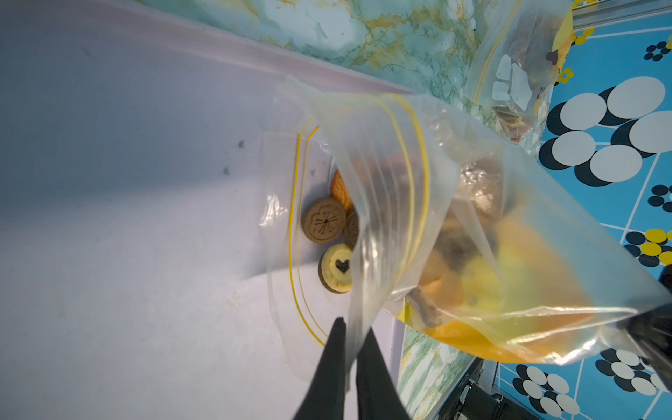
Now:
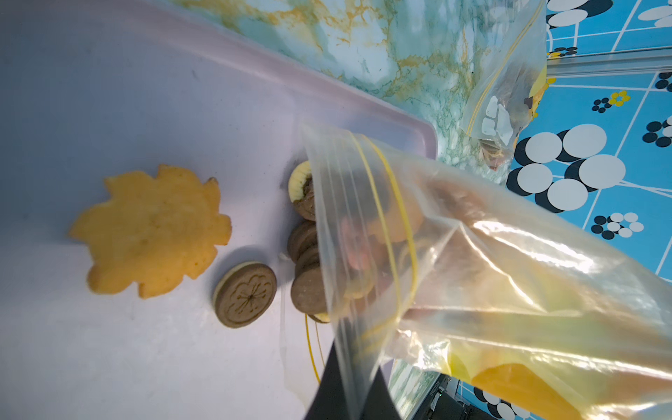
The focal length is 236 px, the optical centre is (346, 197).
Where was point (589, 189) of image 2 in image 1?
[644, 154]
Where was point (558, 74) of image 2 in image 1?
[597, 23]
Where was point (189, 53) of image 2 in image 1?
[79, 29]
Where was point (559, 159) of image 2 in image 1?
[603, 122]
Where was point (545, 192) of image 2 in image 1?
[587, 163]
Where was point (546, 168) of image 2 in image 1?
[587, 135]
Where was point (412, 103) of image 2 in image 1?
[392, 70]
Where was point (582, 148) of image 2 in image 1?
[632, 107]
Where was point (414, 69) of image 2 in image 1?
[391, 30]
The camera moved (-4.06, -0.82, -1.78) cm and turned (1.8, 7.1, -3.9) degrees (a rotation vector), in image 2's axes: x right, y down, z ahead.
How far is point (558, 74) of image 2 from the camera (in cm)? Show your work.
Same point in image 1: (597, 23)
Lens distortion: small, but non-square pixels can throw off triangulation
Depth by eye ≈ 62.1 cm
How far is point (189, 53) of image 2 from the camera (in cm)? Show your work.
Same point in image 1: (79, 29)
Lens distortion: small, but non-square pixels can throw off triangulation
Depth by eye ≈ 9.2 cm
